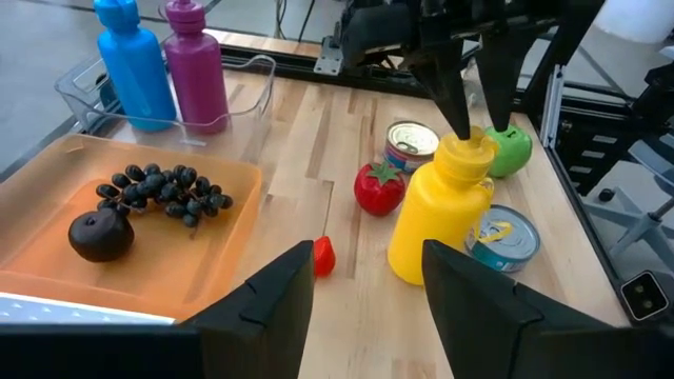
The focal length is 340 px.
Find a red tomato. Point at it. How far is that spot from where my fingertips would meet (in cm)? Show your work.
Where the fingertips would meet: pixel (371, 252), depth: about 11.0 cm
Red tomato: pixel (380, 187), depth: about 42.1 cm
Ahead = object depth - fingertip depth = 42.1 - 11.0 = 31.1 cm
Right of the fingertips: about 4.0 cm
Down from the fingertips: about -2.5 cm
Distance = sqrt(ahead^2 + right^2 + down^2) = sqrt(31.1^2 + 4.0^2 + (-2.5)^2) = 31.5 cm
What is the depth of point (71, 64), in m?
2.352
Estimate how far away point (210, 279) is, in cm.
37.1
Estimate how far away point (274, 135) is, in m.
0.562
